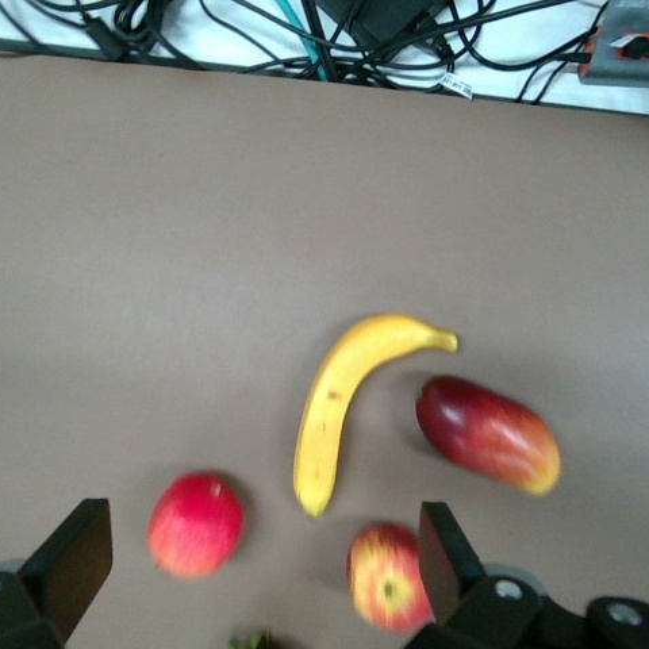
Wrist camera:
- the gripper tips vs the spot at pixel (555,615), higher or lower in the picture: higher
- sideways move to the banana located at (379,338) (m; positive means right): +0.076
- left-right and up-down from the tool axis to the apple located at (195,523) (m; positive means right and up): -0.070, -0.109
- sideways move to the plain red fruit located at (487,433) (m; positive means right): +0.152
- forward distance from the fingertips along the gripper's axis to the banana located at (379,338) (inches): 10.3
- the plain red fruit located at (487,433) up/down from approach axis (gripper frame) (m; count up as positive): -0.035
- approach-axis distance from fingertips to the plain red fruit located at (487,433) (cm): 22.6
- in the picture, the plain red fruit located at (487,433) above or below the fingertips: above
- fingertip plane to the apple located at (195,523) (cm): 23.3
